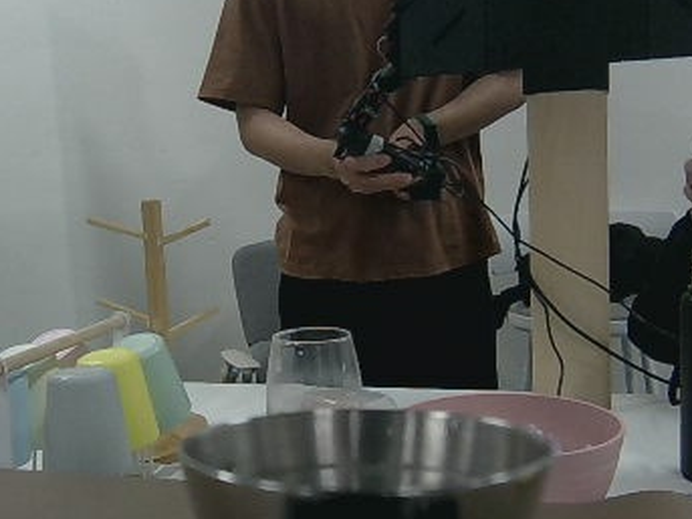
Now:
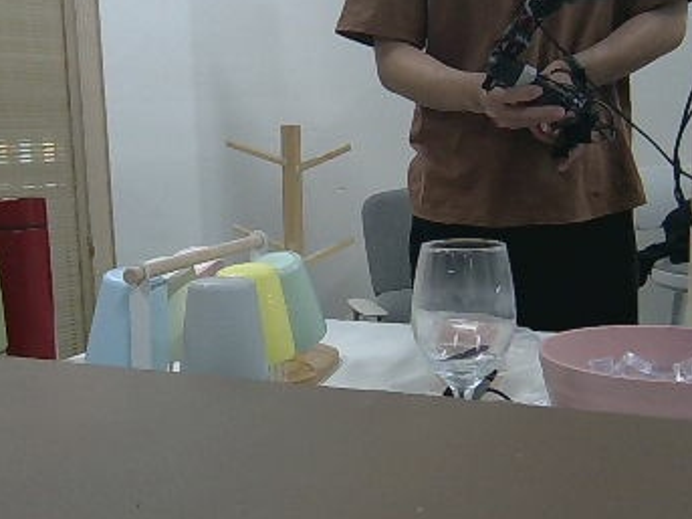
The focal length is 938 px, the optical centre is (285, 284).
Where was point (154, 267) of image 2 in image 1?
[12, 361]
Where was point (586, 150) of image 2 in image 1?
[438, 206]
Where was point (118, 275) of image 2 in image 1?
out of view
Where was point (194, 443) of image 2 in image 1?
out of view
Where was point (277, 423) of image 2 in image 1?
out of view
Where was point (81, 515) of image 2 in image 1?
out of view
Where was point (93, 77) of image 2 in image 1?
out of view
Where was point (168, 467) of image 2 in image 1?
out of view
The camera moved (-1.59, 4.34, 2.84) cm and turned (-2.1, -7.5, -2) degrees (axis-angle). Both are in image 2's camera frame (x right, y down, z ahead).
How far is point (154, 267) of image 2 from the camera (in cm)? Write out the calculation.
Same point in image 1: (12, 361)
Lens distortion: small
Corrected for the turn = (12, 361) rotated by (2.1, 7.5, 2) degrees = (140, 318)
Disparity in y = 318 − 267 = 51 px
Pixels from centre = 318 − 284 = 34 px
Depth = (focal length × move down − pixels from centre × move ahead) ÷ disparity = (938 × 4.34 − 34 × 2.84) ÷ 51 = (4070.92 − 96.56) ÷ 51 = 3974.36 ÷ 51 = 77.9 cm
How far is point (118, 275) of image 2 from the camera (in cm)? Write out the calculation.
Same point in image 1: out of view, so can't triangulate
Depth ≈ 81.2 cm
